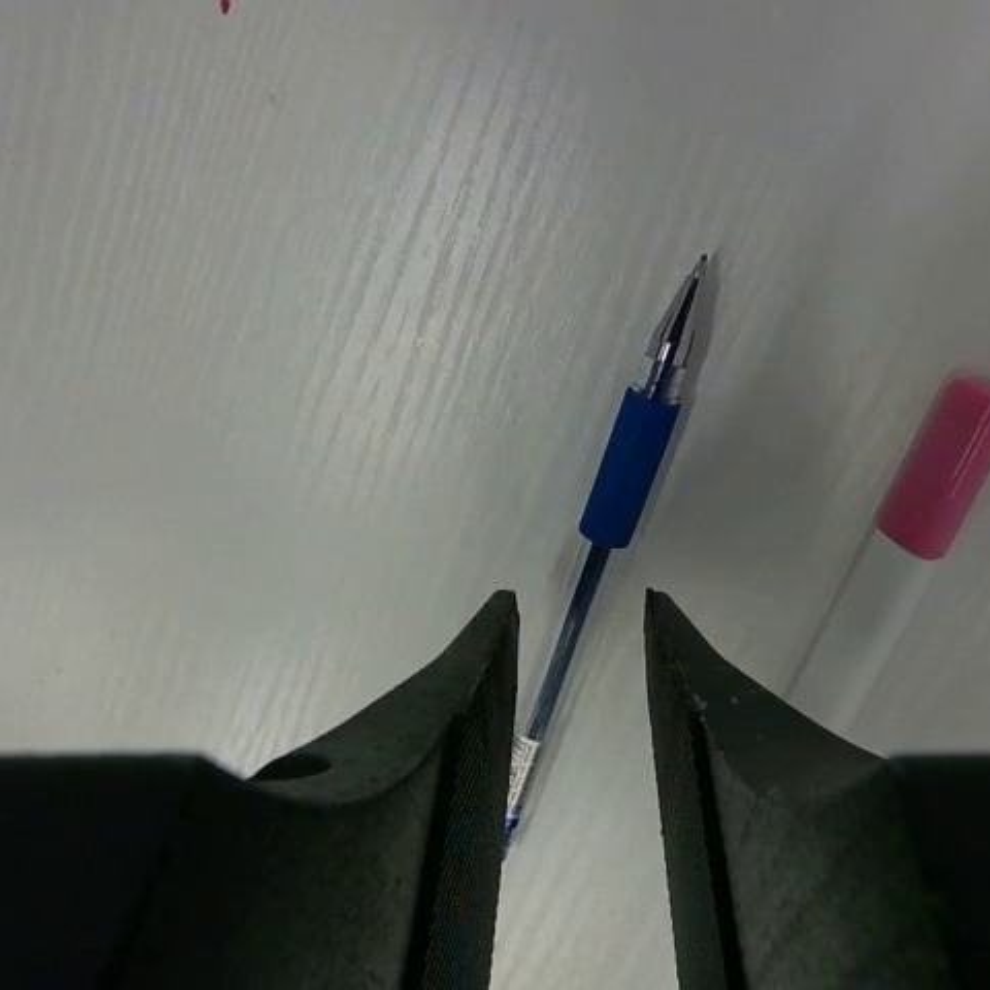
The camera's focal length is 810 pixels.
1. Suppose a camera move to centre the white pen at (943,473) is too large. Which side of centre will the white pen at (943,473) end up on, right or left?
left
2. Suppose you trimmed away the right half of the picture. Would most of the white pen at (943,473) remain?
no
